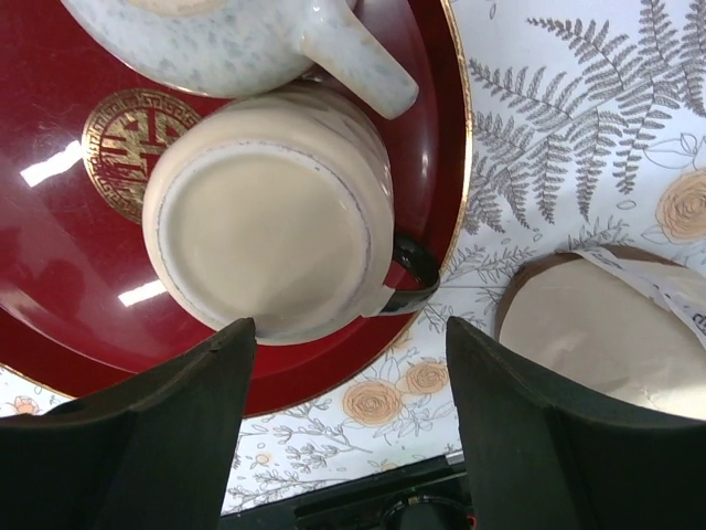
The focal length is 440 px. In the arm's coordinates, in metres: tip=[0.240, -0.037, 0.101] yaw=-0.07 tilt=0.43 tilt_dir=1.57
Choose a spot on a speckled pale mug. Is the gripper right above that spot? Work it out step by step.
Speckled pale mug: at (221, 44)
Going straight down, the gripper lands at: (349, 325)
Error right in the picture: about -0.035 m
Error up in the picture: about 0.087 m
Picture right, in the arm's axes = (cos(yaw), sin(yaw)) = (cos(-0.07), sin(-0.07)) = (0.998, -0.070)
Picture up, in the arm's axes = (-sin(yaw), cos(yaw)) = (0.070, 0.998)
Move = error right * picture right + error up * picture up = -0.035 * (0.998, -0.070) + 0.087 * (0.070, 0.998) = (-0.029, 0.089) m
New position = tip + move = (0.240, -0.037) + (-0.029, 0.089) = (0.211, 0.052) m
Distance to move = sqrt((-0.029)^2 + 0.089^2) = 0.094 m
Lined up (within 0.02 m)? 0.094 >= 0.02, so no
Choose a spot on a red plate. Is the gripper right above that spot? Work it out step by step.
Red plate: at (66, 298)
Going straight down, the gripper lands at: (349, 325)
Error right in the picture: about -0.170 m
Error up in the picture: about -0.042 m, after correcting for the viewing angle (in raw pixels, the point is above the landing spot)
Picture right, in the arm's axes = (cos(yaw), sin(yaw)) = (cos(-0.07), sin(-0.07)) = (0.998, -0.070)
Picture up, in the arm's axes = (-sin(yaw), cos(yaw)) = (0.070, 0.998)
Move = error right * picture right + error up * picture up = -0.170 * (0.998, -0.070) + (-0.042) * (0.070, 0.998) = (-0.173, -0.030) m
New position = tip + move = (0.240, -0.037) + (-0.173, -0.030) = (0.067, -0.067) m
Distance to move = sqrt((-0.173)^2 + (-0.030)^2) = 0.176 m
Lined up (within 0.02 m)? 0.176 >= 0.02, so no
